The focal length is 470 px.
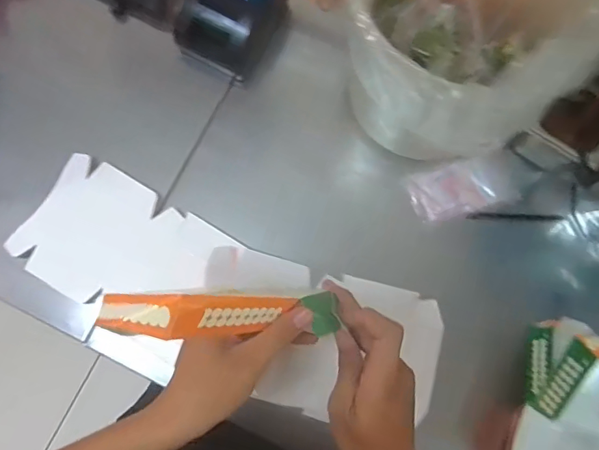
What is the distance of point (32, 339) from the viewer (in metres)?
1.590

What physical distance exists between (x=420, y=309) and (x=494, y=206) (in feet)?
0.572

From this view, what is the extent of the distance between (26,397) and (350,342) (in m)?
1.604

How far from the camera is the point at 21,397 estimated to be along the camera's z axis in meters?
1.555

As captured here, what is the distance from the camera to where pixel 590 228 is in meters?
0.635

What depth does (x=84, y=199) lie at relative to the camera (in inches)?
25.50

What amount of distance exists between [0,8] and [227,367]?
755 mm

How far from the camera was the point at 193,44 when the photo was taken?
680 millimetres

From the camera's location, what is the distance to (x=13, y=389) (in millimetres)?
1552

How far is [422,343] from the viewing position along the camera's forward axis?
59.8 centimetres

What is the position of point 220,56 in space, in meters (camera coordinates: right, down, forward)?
(-0.113, -0.244, 0.681)

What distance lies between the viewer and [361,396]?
1.160 ft

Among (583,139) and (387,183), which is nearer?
(583,139)

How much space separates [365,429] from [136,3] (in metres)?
0.668

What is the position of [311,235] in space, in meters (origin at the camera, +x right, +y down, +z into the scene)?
(0.028, 0.023, 1.004)

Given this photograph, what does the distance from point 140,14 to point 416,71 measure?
0.478 meters

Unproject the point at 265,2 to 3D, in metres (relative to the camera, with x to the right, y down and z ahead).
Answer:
(-0.045, -0.300, 0.636)

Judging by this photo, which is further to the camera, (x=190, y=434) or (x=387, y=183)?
(x=387, y=183)

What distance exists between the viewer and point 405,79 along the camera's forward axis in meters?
0.455

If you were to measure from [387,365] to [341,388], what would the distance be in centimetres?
4.6

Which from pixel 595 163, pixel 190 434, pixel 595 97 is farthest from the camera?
pixel 595 97

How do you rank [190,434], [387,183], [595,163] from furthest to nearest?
[387,183], [595,163], [190,434]
